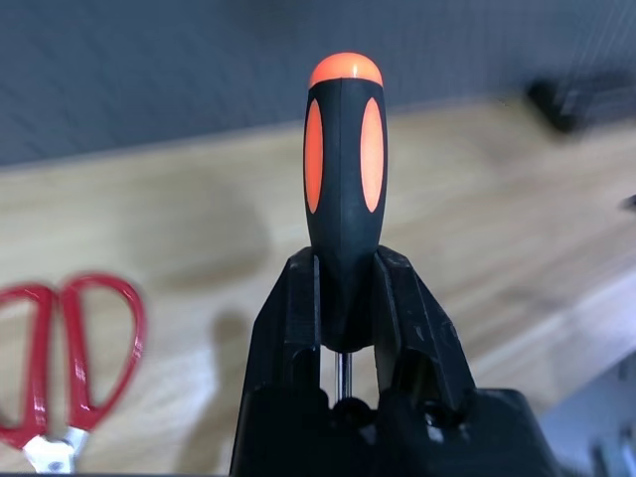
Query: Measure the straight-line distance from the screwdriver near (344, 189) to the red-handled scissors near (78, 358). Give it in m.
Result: 0.195 m
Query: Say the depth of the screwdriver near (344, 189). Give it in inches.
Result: 4.3 in
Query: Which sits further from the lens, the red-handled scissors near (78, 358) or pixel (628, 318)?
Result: Pixel (628, 318)
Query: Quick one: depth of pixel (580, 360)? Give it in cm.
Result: 30.9 cm
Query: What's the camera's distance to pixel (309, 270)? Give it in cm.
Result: 10.5 cm
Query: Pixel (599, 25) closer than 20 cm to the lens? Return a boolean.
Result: False
